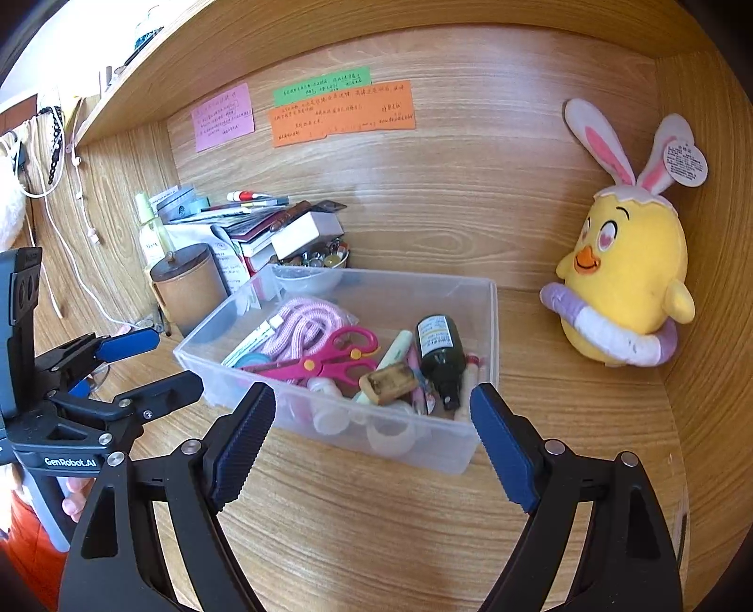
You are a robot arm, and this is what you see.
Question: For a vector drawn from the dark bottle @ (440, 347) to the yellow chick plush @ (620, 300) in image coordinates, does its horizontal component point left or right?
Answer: right

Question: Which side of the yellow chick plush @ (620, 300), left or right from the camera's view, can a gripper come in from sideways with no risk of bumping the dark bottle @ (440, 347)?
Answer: right

